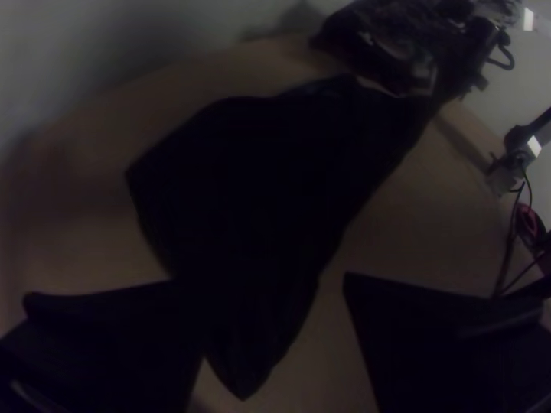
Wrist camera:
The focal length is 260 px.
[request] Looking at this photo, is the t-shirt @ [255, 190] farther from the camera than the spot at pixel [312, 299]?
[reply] Yes
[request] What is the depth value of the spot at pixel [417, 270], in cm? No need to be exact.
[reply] 31cm
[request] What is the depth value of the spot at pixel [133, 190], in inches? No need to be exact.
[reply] 13in
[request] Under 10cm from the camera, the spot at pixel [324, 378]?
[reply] No
